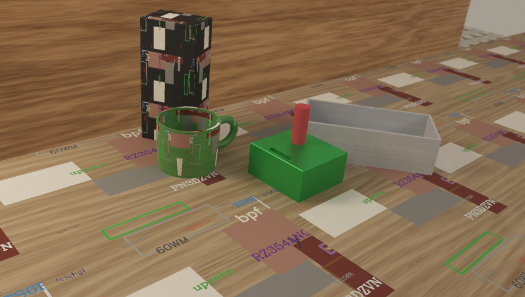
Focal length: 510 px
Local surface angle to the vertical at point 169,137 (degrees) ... 1
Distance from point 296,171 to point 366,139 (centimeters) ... 13
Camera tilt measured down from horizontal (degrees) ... 26
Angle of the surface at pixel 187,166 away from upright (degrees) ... 4
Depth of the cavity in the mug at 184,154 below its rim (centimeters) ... 5
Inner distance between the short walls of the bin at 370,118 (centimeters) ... 16
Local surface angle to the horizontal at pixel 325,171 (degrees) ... 90
